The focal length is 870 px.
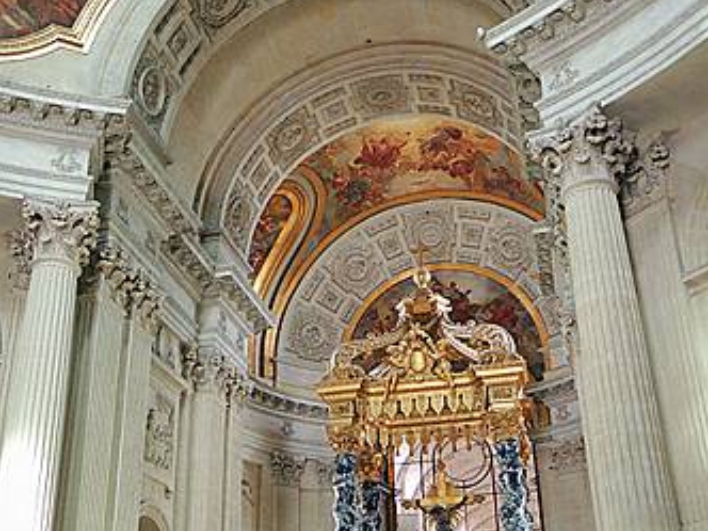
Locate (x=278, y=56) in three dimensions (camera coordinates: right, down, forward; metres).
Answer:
(-1.41, -3.83, 16.32)

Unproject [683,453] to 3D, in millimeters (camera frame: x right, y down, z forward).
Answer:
(3328, 1903, 8744)

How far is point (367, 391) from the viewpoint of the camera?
18.4 meters

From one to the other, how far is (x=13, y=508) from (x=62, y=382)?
5.46 ft

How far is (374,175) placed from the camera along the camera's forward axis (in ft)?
70.4

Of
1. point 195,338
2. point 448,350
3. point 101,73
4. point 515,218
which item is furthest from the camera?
point 515,218

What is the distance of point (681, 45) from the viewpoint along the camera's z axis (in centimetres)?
942

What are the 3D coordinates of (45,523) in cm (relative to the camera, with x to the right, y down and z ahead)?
(-352, 294, 960)

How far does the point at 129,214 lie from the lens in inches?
514

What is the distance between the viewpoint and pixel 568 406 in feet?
65.2

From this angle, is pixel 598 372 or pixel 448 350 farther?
pixel 448 350

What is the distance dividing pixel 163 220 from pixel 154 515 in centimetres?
465

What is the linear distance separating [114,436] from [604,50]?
7952 mm

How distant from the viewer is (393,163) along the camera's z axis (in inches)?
834

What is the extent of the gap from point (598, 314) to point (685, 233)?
4.84ft

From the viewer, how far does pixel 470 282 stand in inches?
900

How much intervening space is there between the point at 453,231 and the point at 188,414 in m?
10.2

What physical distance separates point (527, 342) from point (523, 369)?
12.7ft

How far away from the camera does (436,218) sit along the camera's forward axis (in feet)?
74.0

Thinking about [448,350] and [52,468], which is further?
[448,350]

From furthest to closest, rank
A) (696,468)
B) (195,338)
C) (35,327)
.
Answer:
(195,338), (35,327), (696,468)

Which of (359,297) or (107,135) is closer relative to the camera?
(107,135)

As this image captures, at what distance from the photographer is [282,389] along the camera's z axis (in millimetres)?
20876
